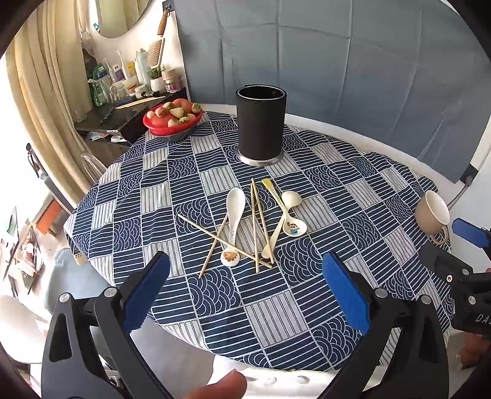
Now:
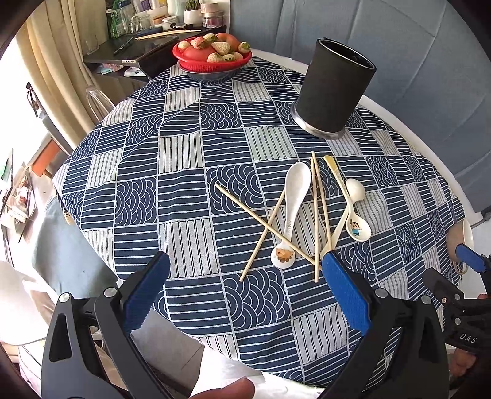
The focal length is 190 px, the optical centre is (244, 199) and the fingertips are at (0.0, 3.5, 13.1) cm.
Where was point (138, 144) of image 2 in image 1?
[127, 195]
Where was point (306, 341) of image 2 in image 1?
[261, 326]
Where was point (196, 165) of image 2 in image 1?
[166, 205]
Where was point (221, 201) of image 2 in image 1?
[183, 226]
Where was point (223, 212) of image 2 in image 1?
[186, 233]
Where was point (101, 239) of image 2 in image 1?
[104, 263]
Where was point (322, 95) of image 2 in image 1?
[250, 133]
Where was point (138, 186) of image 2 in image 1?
[129, 224]
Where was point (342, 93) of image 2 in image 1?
[264, 127]
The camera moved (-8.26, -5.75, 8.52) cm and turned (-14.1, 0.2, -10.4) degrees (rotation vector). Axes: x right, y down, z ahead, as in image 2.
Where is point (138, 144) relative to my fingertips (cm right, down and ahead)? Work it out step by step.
In image 1: (127, 195)
Lens distortion: too large to triangulate
Estimated depth: about 27.4 cm
Right of the camera: about -17.9 cm
Down from the camera: about -9.3 cm
Offset = (right, down, depth) - fingertips = (-17.9, -9.3, 27.4) - (0.0, 3.5, 13.1) = (-17.9, -12.8, 14.3) cm
Between the fingers? no
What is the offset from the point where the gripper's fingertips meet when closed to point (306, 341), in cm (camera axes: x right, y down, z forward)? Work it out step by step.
In image 1: (261, 326)
Lens distortion: too large to triangulate
Estimated depth: about 18.1 cm
Right of the camera: about 7.8 cm
Down from the camera: about 18.0 cm
Offset = (right, down, depth) - fingertips = (7.8, 18.0, 18.1) - (0.0, 3.5, 13.1) = (7.8, 14.5, 5.0) cm
Between the fingers? no
